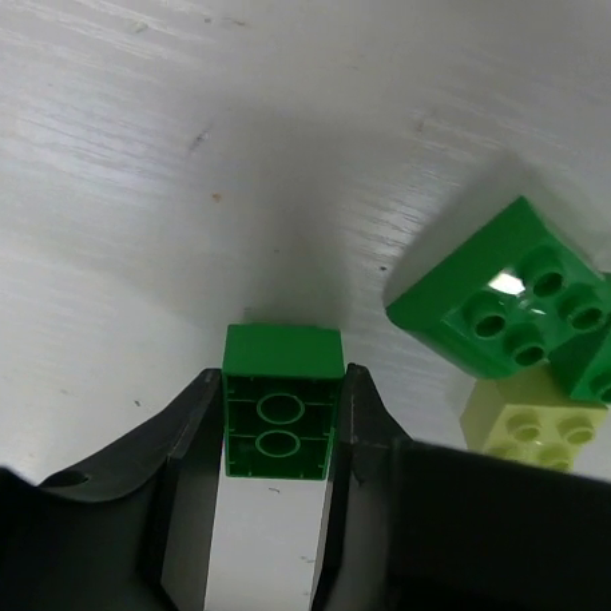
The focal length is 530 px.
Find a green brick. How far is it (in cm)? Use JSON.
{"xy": [512, 294], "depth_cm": 12.4}
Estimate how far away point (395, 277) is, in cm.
14.6
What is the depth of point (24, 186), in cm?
13.1
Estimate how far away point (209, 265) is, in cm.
14.5
